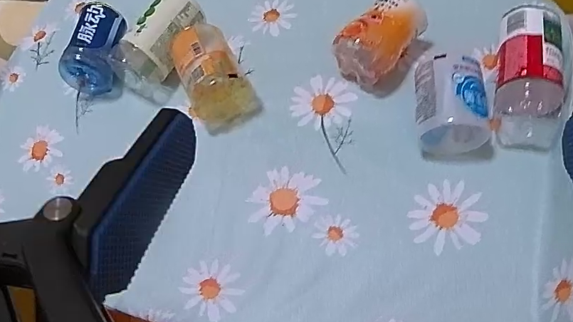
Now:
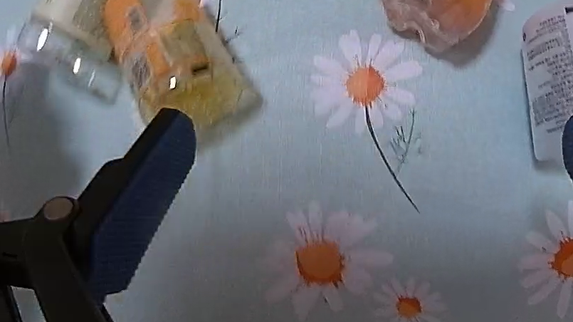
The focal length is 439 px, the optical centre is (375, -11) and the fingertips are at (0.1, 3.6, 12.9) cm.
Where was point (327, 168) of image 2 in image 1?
[294, 148]
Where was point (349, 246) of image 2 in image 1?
[303, 192]
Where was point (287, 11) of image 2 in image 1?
[281, 60]
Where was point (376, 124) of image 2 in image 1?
[327, 125]
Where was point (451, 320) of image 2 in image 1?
[362, 244]
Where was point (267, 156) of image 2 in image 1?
[259, 139]
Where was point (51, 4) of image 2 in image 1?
[138, 37]
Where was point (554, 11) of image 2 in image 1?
[429, 58]
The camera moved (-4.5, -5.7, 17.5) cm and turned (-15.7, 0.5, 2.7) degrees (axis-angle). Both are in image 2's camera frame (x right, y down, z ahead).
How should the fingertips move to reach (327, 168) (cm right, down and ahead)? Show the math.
Match in image 1: (294, 148)
Lens distortion: significant, but it mostly cancels in the depth
Without the rotation = (294, 148) rotated by (15.7, -0.5, -2.7) degrees = (299, 25)
Parallax in y = 25 - 168 = -143 px
Pixels from centre = 25 - (-11) = 36 px
Depth = (focal length × move down - pixels from centre × move ahead) / parallax = (439 × (-5.7) - 36 × 17.5) / (-143) = (-2502.3 - 630) / (-143) = -3132.3 / (-143) = 21.9 cm
Right of the camera ≈ -2.5 cm
Down from the camera ≈ 9.5 cm
Offset = (right, down, depth) - fingertips = (-2.5, 9.5, 21.9) - (0.1, 3.6, 12.9) = (-2.6, 5.9, 9.0) cm
Between the fingers? no
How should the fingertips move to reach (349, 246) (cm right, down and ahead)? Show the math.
Match in image 1: (303, 192)
Lens distortion: significant, but it mostly cancels in the depth
Without the rotation = (303, 192) rotated by (15.7, -0.5, -2.7) degrees = (311, 63)
Parallax in y = 63 - 246 = -183 px
Pixels from centre = 63 - (-11) = 74 px
Depth = (focal length × move down - pixels from centre × move ahead) / parallax = (439 × (-5.7) - 74 × 17.5) / (-183) = (-2502.3 - 1295) / (-183) = -3797.3 / (-183) = 20.8 cm
Right of the camera ≈ -1.4 cm
Down from the camera ≈ 13.8 cm
Offset = (right, down, depth) - fingertips = (-1.4, 13.8, 20.8) - (0.1, 3.6, 12.9) = (-1.5, 10.2, 7.9) cm
Between the fingers? no
